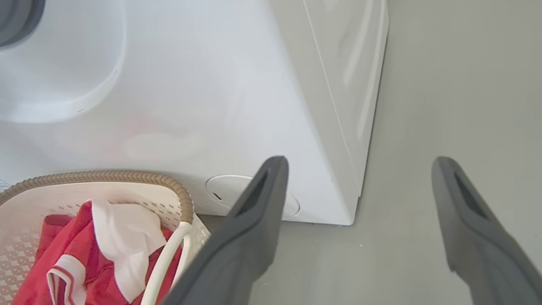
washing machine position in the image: (x=208, y=27)
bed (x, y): no bed visible
